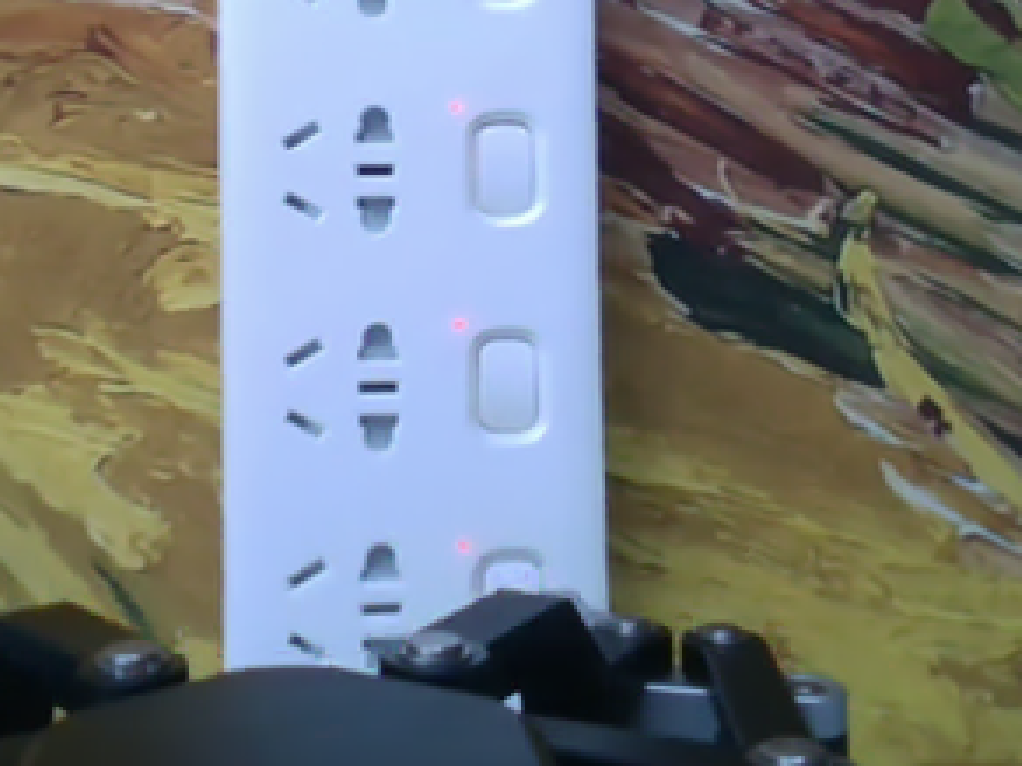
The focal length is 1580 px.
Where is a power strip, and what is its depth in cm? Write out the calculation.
Position in the image: (414, 344)
Opposite edges: (225, 225), (596, 221)
Size in the image = √((596 - 225)² + (225 - 221)²) = 371 px
Real size ≈ 7.2 cm
Depth = focal length × real size / size in the image = 1580 × 7.2 / 371 = 30.7 cm
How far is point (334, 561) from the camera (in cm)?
30.3
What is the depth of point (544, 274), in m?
0.305
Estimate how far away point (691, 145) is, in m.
0.334
